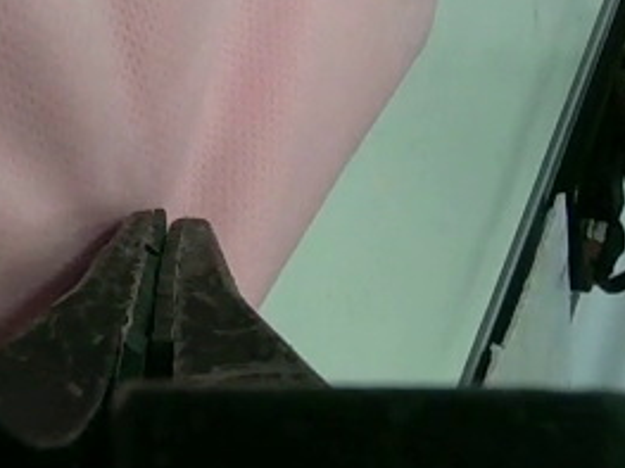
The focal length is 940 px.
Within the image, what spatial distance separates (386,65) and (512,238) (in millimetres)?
166

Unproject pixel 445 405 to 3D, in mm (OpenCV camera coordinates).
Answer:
(5, 6, 36)

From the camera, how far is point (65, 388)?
0.263 ft

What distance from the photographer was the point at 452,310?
0.313m

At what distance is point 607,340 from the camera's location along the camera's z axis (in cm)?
56.6

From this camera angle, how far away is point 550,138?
0.403 meters

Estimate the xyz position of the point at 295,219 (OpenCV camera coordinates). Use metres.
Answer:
(-0.004, -0.003, 0.187)

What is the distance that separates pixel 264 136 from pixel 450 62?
133mm

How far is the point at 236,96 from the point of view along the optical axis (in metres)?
0.168

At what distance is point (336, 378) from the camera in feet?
0.790

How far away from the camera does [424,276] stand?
28.7cm

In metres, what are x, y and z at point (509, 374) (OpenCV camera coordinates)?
(0.074, 0.052, 0.375)

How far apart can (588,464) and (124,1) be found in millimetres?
118

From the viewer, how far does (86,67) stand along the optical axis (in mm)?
131

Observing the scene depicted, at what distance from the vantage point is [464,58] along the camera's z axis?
0.302 meters

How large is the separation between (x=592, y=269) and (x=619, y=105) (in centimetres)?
8.1

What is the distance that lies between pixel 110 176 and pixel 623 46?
15.79 inches
